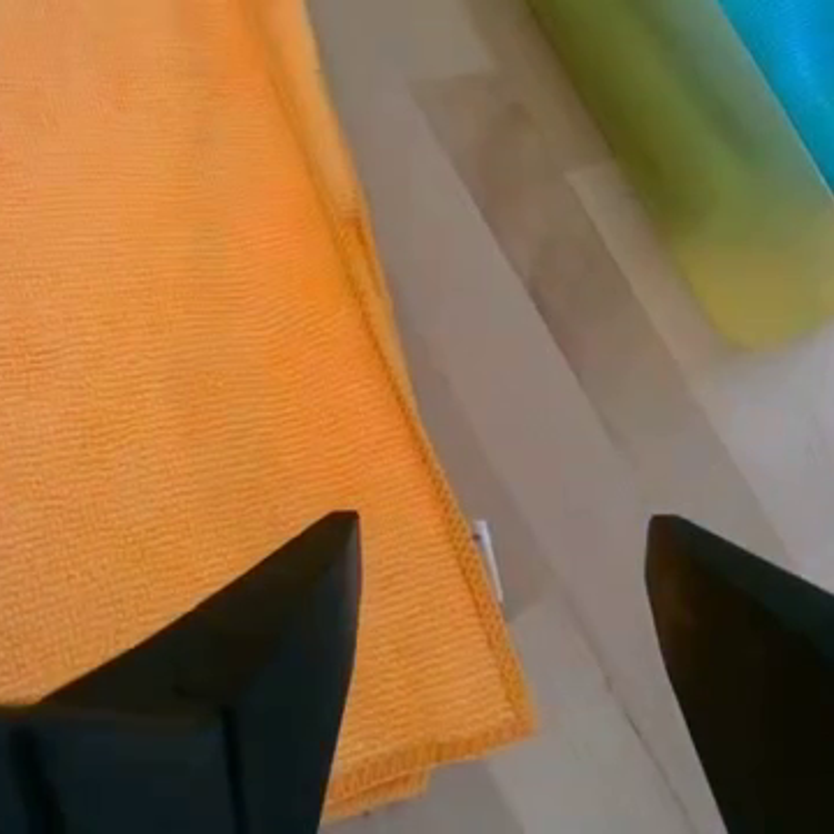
* **lateral correction for the yellow microfiber towel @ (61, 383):** left
* **the yellow microfiber towel axial distance ahead of gripper (inches):** 3.0
